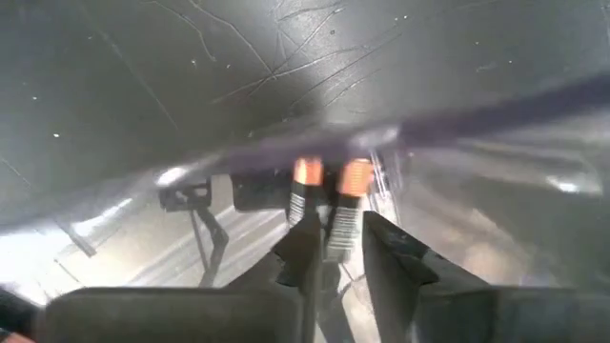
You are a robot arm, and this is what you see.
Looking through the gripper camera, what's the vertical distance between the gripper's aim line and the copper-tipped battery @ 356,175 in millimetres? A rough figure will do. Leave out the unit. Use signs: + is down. -7
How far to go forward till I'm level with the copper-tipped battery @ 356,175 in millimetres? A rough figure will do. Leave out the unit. 30
